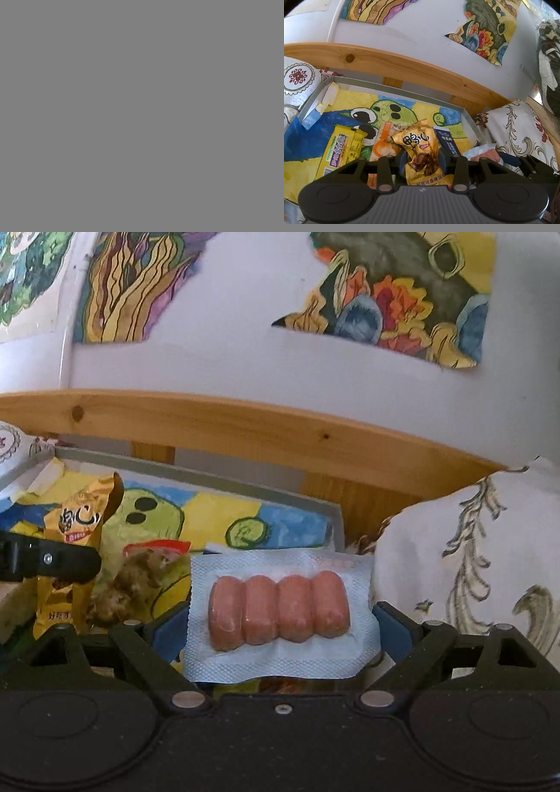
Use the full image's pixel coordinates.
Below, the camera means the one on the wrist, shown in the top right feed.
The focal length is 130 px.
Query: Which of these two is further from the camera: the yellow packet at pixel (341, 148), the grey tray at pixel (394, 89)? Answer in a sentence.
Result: The grey tray is further.
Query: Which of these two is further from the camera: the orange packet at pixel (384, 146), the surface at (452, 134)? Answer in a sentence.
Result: The surface at (452, 134) is further.
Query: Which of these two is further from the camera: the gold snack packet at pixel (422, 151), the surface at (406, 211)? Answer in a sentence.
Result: The gold snack packet at pixel (422, 151) is further.
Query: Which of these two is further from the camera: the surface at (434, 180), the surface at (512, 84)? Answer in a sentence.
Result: The surface at (512, 84) is further.
